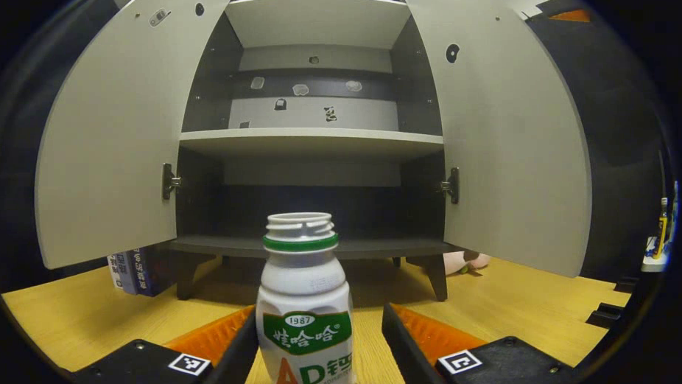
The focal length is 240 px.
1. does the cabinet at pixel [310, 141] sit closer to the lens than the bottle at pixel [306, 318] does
no
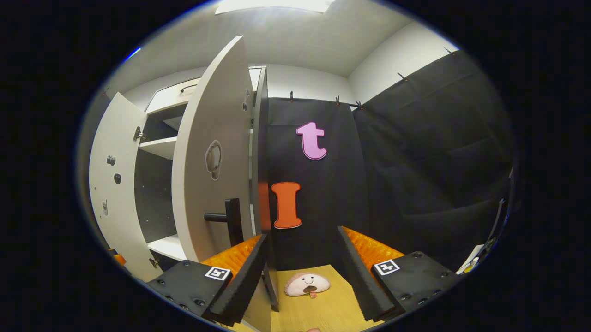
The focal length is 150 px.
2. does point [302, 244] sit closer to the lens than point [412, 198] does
no
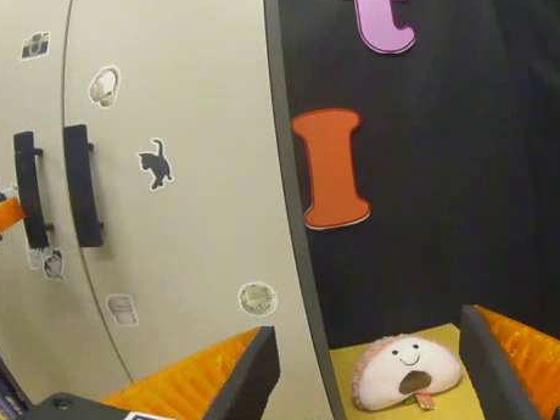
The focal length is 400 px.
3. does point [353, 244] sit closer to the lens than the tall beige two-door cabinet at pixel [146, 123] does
no
